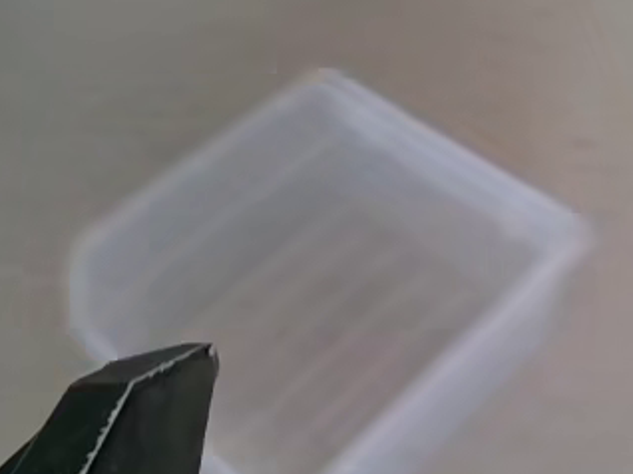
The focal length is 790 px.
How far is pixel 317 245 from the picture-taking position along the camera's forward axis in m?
0.265

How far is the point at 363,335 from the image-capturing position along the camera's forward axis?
242 millimetres

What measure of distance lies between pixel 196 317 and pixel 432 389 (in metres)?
0.081

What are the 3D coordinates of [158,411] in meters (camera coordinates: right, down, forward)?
(-0.016, 0.018, 0.084)

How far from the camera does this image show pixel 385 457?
216 millimetres

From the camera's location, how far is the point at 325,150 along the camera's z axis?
0.289 metres

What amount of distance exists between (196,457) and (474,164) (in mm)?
195

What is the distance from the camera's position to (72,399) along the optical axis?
3.05 inches

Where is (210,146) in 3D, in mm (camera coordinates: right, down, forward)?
(-38, -33, 300)

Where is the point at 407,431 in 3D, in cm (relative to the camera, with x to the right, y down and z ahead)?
(2.6, 5.5, 21.9)

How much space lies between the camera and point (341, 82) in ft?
1.016

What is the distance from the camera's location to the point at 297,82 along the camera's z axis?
31.3cm

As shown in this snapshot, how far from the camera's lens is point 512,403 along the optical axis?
220 mm

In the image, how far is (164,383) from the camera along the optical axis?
0.086m
